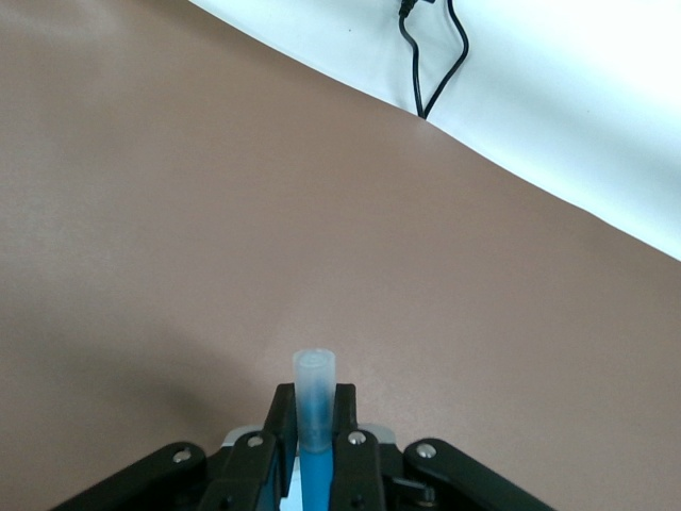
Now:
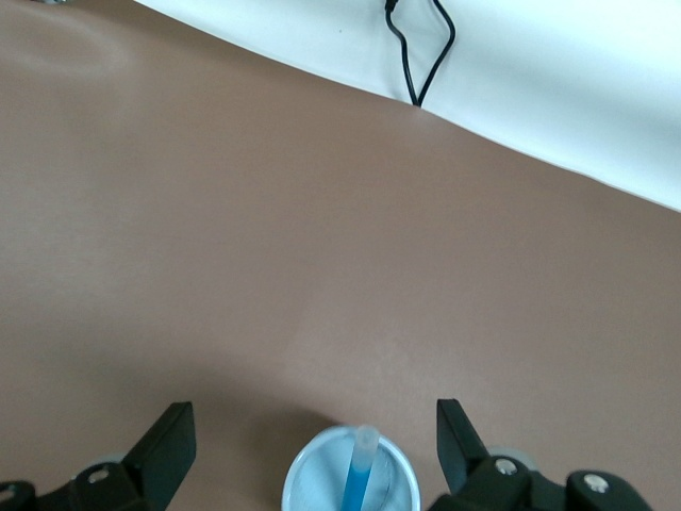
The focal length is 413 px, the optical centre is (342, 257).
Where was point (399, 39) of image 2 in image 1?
[411, 48]
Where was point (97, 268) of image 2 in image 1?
[49, 252]
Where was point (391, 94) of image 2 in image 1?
[396, 102]
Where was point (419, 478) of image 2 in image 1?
out of view
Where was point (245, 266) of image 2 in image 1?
[218, 268]
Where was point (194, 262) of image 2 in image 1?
[161, 257]
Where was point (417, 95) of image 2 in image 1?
[424, 107]
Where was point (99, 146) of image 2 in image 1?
[71, 116]
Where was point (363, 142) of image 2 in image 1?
[362, 148]
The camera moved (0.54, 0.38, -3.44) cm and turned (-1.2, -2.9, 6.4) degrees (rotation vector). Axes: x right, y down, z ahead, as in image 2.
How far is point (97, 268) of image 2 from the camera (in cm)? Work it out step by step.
In image 1: (49, 252)
Lens distortion: small
With the camera's turn undone = (49, 252) rotated by (1.2, 2.9, -6.4) degrees = (80, 274)
Shift in x = 80 - 97 = -17 px
Pixels from centre = 80 - 342 = -262 px
Depth = (focal length · move right - pixels from centre · move ahead) / shift = (413 · 0.54 - (-262) · (-3.44)) / (-17) = (223.02 - 901.28) / (-17) = -678.26 / (-17) = 39.9 cm
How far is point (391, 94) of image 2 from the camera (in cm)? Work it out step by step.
In image 1: (396, 102)
Lens distortion: small
With the camera's turn undone = (396, 102) rotated by (1.2, 2.9, -6.4) degrees = (399, 85)
Shift in y = 85 - 94 = -9 px, too small to triangulate
Depth ≈ 48.1 cm
